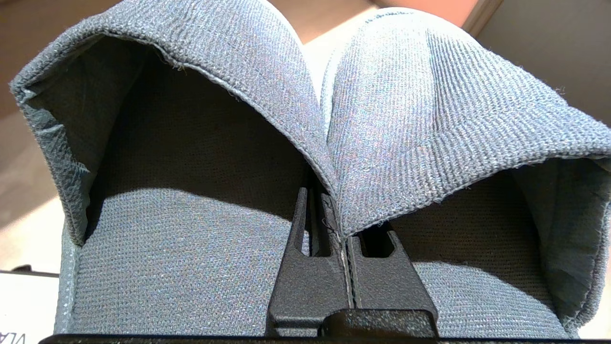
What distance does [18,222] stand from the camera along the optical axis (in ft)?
2.094

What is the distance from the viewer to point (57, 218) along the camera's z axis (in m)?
0.652

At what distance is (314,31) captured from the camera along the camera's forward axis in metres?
0.973

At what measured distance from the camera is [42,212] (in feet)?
2.141

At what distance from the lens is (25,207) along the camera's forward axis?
2.142 feet

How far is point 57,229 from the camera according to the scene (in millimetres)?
642

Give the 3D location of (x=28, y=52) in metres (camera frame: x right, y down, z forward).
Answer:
(-0.747, -0.319, 0.812)

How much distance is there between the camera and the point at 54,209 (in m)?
0.660

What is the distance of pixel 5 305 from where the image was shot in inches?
14.57

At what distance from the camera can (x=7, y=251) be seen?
0.613 m

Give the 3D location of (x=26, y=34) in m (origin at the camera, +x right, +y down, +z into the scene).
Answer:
(-0.773, -0.376, 0.834)
